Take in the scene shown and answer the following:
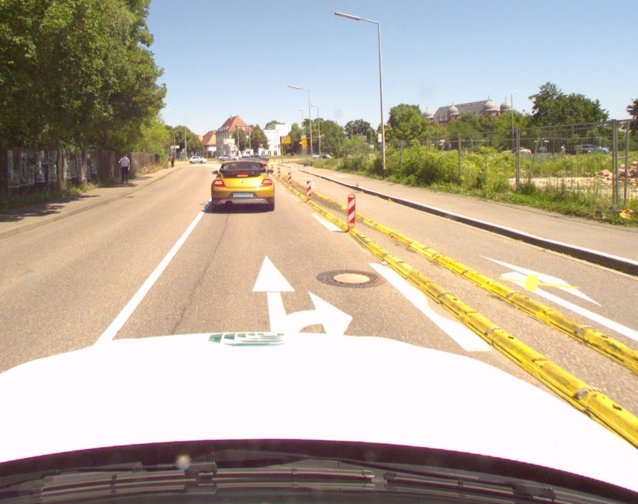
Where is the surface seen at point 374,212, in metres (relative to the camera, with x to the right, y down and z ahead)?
(1.42, -1.11, 13.31)

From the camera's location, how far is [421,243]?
29.0ft

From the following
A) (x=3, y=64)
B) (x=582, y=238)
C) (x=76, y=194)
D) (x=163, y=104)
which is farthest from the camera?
(x=163, y=104)

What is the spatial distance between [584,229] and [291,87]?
43522 millimetres

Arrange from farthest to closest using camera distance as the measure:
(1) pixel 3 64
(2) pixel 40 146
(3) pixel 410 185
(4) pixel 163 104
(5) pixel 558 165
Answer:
(5) pixel 558 165 > (4) pixel 163 104 > (3) pixel 410 185 > (2) pixel 40 146 > (1) pixel 3 64

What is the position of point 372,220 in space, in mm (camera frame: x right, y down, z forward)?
(1150, -748, 11198)

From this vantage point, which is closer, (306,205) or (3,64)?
(3,64)

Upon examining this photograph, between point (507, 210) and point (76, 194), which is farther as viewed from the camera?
point (76, 194)

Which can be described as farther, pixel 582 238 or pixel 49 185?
pixel 49 185

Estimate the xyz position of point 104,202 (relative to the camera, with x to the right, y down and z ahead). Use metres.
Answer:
(-7.70, -1.63, 15.69)

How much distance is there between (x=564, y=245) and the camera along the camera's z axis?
8277 mm

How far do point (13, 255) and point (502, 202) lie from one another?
1217 cm

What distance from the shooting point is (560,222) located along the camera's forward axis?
34.8 ft

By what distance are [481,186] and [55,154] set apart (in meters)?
16.0

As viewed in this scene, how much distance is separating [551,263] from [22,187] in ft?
51.4

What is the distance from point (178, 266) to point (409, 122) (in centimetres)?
3728

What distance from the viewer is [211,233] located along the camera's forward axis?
9.38 metres

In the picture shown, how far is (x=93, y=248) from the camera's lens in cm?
808

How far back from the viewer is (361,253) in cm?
784

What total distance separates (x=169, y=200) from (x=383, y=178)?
12397 millimetres

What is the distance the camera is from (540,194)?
1301 cm

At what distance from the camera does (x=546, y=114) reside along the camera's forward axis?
6972 cm

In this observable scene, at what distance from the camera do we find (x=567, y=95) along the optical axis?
227 feet
